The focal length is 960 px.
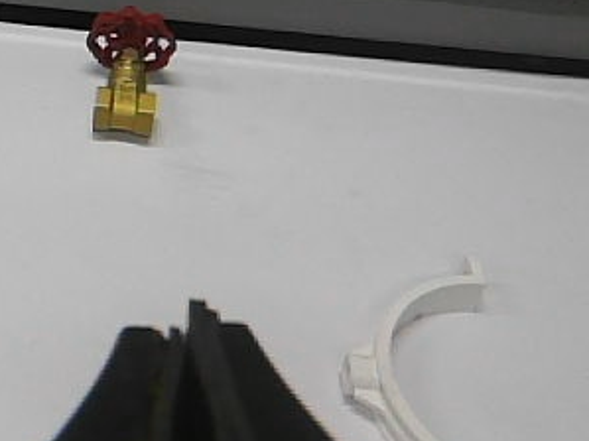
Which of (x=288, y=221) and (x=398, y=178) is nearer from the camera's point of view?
(x=288, y=221)

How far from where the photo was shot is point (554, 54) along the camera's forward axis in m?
0.663

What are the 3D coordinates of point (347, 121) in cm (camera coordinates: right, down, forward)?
(3.2, -6.0, 58.8)

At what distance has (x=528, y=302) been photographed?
0.508m

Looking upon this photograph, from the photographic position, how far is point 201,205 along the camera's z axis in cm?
50.8

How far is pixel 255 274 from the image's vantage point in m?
0.481

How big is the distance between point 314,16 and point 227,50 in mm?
59

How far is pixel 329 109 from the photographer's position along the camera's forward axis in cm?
59.2

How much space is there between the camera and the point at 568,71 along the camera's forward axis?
26.64 inches

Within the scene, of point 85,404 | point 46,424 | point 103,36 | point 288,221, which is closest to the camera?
point 85,404

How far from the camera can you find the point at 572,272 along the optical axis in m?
0.531

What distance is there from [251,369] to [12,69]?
0.484 m

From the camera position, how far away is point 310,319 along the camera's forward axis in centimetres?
46.8

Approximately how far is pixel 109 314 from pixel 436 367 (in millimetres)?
153

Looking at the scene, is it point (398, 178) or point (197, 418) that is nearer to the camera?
point (197, 418)

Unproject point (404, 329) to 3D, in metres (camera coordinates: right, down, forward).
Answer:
(0.052, 0.052, 0.478)

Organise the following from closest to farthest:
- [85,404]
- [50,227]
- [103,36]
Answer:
[85,404] < [50,227] < [103,36]

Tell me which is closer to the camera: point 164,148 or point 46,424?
point 46,424

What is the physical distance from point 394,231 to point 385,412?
12.8 cm

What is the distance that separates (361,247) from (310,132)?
0.092 meters

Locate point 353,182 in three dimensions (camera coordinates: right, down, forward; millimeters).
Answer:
(33, -22, 549)

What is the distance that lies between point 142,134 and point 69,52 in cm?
9.1

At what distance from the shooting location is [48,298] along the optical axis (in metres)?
0.440
